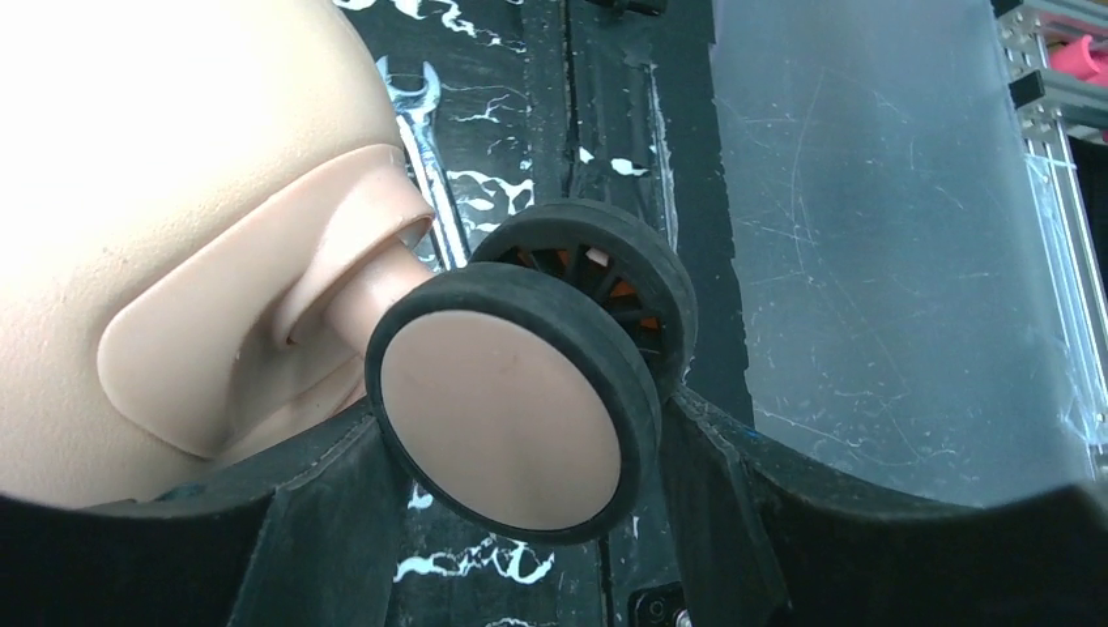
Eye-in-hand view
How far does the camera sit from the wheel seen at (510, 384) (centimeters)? 9.8 cm
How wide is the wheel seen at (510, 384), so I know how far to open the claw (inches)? 2.1 in
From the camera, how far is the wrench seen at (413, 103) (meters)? 0.347 m
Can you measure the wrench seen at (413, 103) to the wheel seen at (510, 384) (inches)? 11.7 in
